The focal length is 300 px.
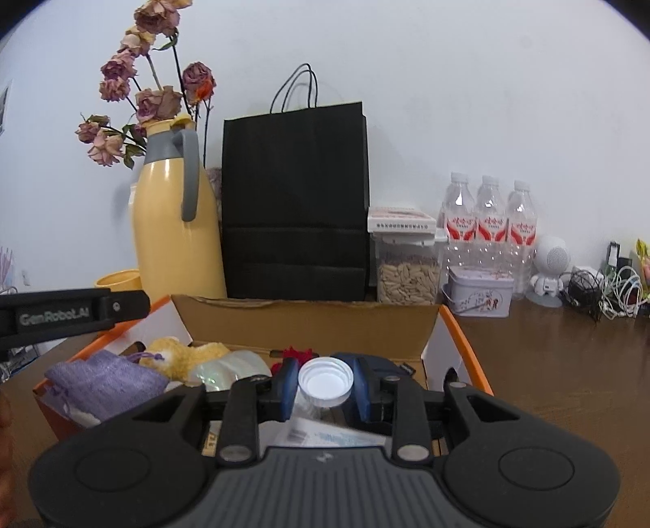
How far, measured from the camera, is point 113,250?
2.370 ft

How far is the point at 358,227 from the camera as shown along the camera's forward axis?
45.4cm

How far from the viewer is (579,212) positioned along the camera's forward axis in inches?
17.71

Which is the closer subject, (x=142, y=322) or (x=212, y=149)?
(x=142, y=322)

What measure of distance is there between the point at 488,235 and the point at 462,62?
1.141ft

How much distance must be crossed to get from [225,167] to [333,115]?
208mm

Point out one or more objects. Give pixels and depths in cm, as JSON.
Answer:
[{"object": "purple pouch", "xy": [101, 382], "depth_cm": 17.1}, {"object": "white bottle cap", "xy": [325, 379], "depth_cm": 12.3}, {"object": "tin", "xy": [479, 296], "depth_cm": 42.7}]

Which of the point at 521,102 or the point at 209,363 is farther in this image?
the point at 521,102

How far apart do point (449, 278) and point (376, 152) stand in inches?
10.49

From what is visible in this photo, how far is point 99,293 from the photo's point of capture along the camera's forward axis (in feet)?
0.35

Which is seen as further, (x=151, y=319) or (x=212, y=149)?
(x=212, y=149)

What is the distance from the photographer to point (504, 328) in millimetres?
395

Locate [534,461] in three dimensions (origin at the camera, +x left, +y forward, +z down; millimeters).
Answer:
(-43, 44, 35)

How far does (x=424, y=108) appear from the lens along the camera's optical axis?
1.523ft

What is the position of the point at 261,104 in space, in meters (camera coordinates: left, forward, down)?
(0.131, 0.518, -0.382)

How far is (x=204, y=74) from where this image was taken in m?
0.35

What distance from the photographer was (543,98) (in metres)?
0.39

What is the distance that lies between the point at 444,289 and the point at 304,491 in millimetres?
480
